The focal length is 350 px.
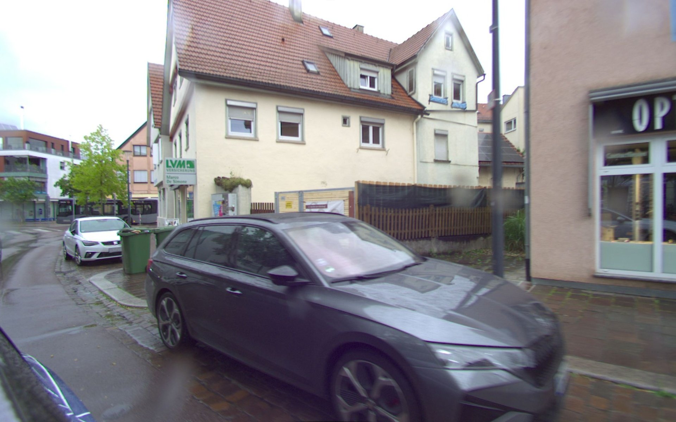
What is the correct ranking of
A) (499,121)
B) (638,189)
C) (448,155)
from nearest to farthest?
(499,121), (638,189), (448,155)

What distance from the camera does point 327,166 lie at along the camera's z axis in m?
14.0

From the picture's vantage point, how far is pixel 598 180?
529cm

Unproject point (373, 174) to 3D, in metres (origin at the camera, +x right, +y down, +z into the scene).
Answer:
(1.75, -1.48, 15.07)

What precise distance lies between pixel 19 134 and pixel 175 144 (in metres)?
48.2

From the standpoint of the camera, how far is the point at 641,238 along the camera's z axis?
524cm

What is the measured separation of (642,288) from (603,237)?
31.9 inches

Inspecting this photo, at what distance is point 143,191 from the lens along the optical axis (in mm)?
44680

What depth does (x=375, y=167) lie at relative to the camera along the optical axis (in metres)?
15.1

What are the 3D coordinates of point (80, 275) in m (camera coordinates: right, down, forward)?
(-6.43, 1.63, 8.97)

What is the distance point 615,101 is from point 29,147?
6485 cm

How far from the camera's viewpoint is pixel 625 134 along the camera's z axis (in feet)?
17.0

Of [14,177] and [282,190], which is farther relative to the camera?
[14,177]

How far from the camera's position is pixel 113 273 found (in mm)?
8739

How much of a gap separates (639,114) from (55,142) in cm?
7073

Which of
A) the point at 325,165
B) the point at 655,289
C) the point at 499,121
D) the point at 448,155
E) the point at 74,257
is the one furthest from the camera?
the point at 448,155

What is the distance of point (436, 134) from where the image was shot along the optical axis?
55.6ft

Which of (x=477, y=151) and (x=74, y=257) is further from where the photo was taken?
(x=477, y=151)

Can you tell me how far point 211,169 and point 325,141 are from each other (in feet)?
14.8

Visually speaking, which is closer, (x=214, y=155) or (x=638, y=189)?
(x=638, y=189)

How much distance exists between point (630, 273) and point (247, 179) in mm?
10668

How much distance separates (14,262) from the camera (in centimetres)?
1170

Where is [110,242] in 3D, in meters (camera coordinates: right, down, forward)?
(-6.75, 0.96, 10.69)
